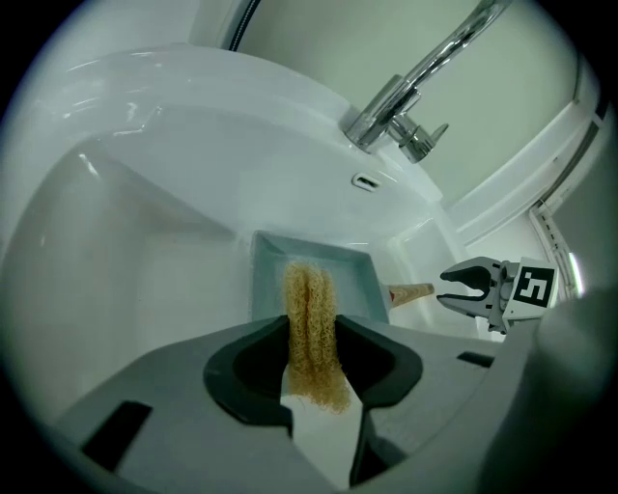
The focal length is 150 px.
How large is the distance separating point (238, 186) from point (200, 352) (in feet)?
0.44

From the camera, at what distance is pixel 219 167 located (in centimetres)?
10.5

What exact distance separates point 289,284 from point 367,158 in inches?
6.99

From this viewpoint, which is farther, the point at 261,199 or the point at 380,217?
the point at 380,217

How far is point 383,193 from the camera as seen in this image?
205 millimetres

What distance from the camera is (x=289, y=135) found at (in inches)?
4.18

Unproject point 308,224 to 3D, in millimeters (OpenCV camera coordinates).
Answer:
(-3, -32, 203)

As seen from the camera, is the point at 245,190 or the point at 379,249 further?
the point at 379,249

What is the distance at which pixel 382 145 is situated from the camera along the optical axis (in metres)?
0.22

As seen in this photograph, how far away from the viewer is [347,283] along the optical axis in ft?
0.74

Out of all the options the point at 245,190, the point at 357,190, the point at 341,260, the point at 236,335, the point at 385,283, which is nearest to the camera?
the point at 236,335

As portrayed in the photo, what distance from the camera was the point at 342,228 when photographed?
0.778 feet

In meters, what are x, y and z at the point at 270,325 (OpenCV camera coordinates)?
(-0.024, 0.048, 0.080)

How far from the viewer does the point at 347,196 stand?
18.6 cm

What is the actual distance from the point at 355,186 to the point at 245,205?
136mm

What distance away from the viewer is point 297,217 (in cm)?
18.6

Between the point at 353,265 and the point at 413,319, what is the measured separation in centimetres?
20.7

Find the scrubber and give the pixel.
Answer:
(310, 288)
